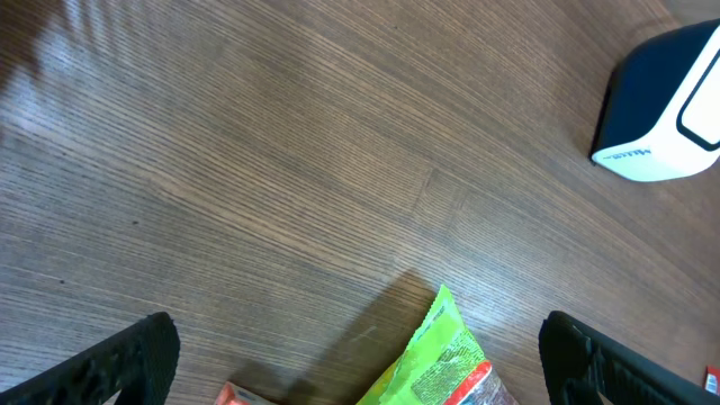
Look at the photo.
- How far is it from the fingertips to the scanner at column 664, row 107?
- 326 millimeters.
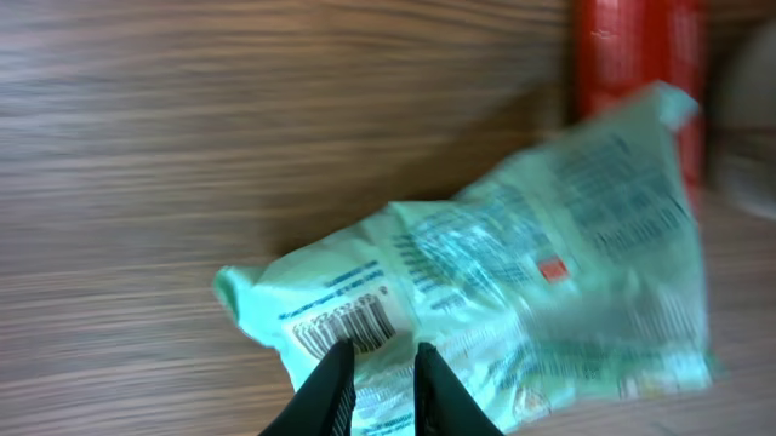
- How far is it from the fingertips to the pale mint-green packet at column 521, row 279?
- 44 millimeters.
